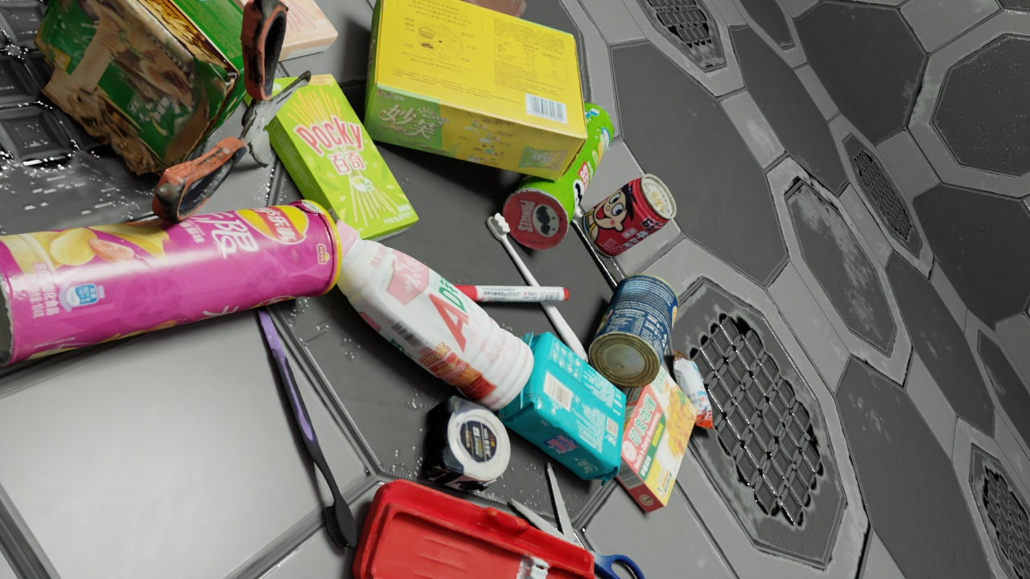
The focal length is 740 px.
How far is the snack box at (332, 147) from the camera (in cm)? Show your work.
Edge pixels: (294, 92), (384, 238)
True span across the line of sight ≈ 14.7 cm
Span in the image = √((384 − 294)² + (238 − 92)²) = 172 px
Distance = focal length × true span / span in the image = 740 × 14.7 / 172 = 63.2 cm
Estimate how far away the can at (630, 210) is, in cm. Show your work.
Edge pixels: (591, 241), (669, 189)
True span across the line of sight ≈ 11.1 cm
Span in the image = √((669 − 591)² + (241 − 189)²) = 94 px
Distance = focal length × true span / span in the image = 740 × 11.1 / 94 = 87.4 cm
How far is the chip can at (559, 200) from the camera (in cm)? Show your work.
Edge pixels: (611, 122), (515, 239)
True span across the line of sight ≈ 17.4 cm
Span in the image = √((611 − 515)² + (239 − 122)²) = 151 px
Distance = focal length × true span / span in the image = 740 × 17.4 / 151 = 85.3 cm
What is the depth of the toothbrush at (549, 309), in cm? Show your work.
Edge pixels: (493, 214), (585, 361)
True span across the line of sight ≈ 17.8 cm
Span in the image = √((585 − 493)² + (361 − 214)²) = 173 px
Distance = focal length × true span / span in the image = 740 × 17.8 / 173 = 76.1 cm
